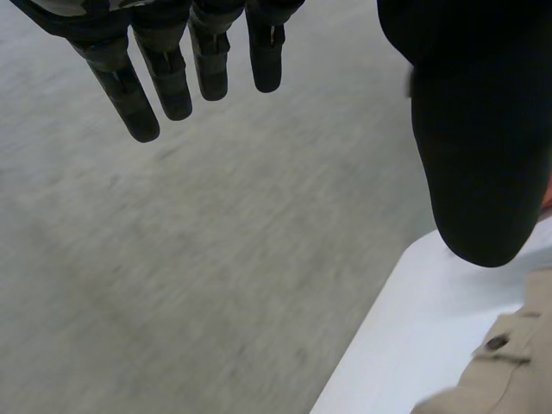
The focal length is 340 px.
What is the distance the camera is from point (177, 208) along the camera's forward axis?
0.69 meters

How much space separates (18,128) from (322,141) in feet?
2.30

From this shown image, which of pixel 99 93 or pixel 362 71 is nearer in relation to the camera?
pixel 99 93

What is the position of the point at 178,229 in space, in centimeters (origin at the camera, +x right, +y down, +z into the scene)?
(-19.5, 3.9, 66.8)

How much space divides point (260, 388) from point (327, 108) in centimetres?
79.8

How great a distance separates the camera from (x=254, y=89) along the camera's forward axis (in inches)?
37.26

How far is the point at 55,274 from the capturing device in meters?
0.55

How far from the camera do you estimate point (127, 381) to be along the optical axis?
20.50 inches

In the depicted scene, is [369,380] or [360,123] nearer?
[369,380]

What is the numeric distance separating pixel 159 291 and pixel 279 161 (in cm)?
43.2

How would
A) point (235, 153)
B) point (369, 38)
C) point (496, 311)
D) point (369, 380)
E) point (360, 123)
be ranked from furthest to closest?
1. point (369, 38)
2. point (360, 123)
3. point (235, 153)
4. point (369, 380)
5. point (496, 311)

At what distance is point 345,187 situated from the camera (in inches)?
36.22

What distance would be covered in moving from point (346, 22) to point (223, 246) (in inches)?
44.63

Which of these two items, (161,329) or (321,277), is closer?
(161,329)

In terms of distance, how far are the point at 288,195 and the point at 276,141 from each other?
0.538 ft

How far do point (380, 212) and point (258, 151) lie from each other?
377 millimetres

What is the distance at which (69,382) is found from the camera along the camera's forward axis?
0.49m

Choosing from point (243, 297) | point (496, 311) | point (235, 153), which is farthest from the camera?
point (235, 153)

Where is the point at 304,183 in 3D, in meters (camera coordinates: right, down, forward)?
(0.071, -0.068, 0.866)

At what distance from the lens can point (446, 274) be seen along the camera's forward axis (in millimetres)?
604

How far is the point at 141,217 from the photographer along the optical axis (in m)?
0.65

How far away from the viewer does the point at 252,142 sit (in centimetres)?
85.5

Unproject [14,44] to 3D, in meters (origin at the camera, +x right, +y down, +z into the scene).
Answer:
(-0.551, -0.348, 0.705)
